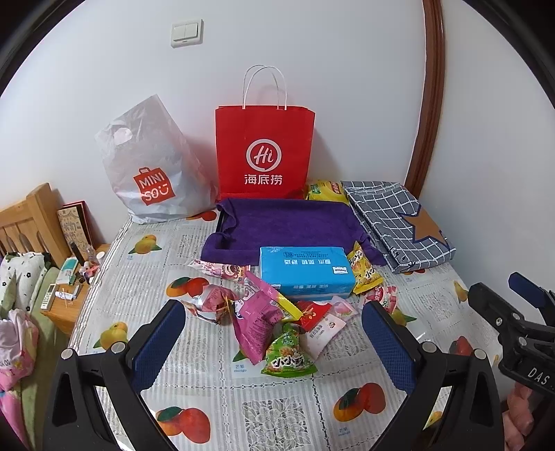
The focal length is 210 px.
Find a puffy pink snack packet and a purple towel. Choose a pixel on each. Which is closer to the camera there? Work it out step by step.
Puffy pink snack packet: pixel (255, 317), depth ≈ 25.9 cm
Purple towel: pixel (253, 224), depth ≈ 51.4 cm
Comparison: 25.9 < 51.4
Closer: puffy pink snack packet
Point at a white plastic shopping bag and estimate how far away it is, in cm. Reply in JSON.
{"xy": [153, 169], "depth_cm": 40.6}
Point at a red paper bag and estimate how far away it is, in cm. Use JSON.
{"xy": [263, 143], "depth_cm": 46.2}
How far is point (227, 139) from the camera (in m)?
0.45
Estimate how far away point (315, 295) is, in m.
0.34
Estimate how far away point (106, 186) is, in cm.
55.6
